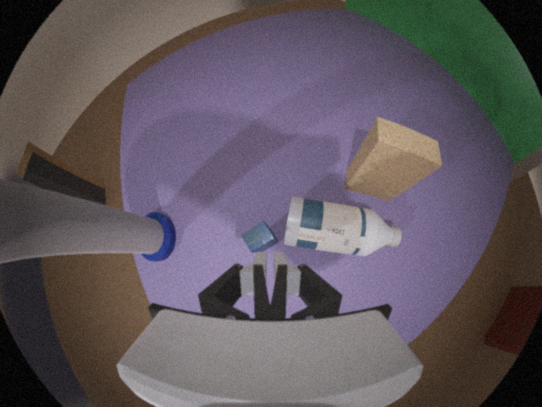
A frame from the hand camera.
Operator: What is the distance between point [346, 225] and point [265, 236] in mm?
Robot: 95
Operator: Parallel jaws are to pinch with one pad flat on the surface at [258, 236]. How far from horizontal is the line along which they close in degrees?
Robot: 90
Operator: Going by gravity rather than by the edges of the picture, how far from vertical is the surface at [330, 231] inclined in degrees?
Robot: 71
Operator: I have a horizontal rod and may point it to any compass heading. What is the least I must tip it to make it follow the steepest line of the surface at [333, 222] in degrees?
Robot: 1
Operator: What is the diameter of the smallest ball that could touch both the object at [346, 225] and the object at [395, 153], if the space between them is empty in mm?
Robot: 35
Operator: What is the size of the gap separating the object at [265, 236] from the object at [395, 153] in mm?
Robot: 131
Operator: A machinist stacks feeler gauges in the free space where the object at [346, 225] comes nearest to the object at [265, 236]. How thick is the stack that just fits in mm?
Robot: 10
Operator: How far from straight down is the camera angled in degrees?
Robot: 17
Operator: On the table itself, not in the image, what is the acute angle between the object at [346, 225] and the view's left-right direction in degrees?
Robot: 11
